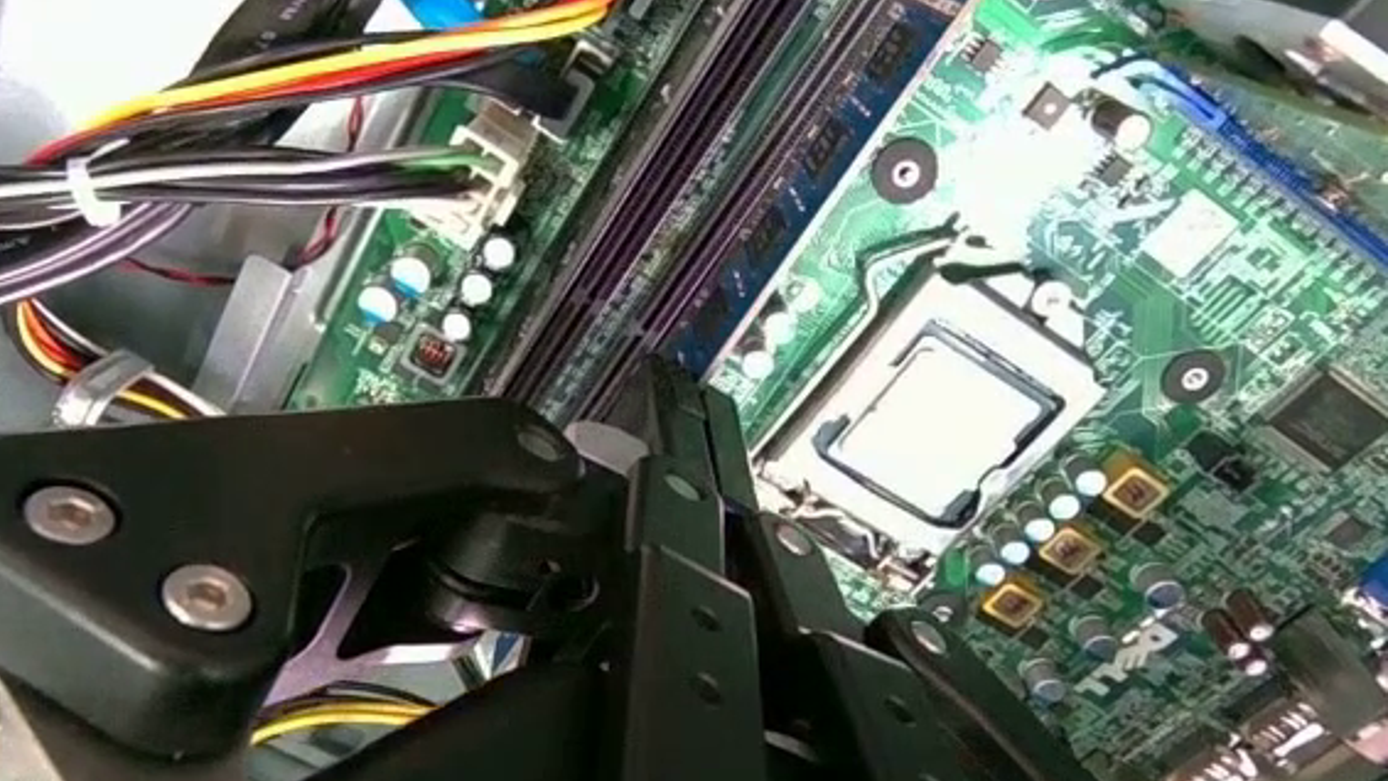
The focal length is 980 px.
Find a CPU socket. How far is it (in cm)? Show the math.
Pixel: (954, 394)
Edge pixels: (845, 514), (1028, 311)
Size in pixels = √((1028 - 845)² + (514 - 311)²) = 273 px
Physical size ≈ 5.6 cm
Depth = focal length · physical size / size in pixels = 980 · 5.6 / 273 = 20.1 cm
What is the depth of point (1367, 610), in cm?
21.9
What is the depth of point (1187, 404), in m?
0.20
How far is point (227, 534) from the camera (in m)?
0.08
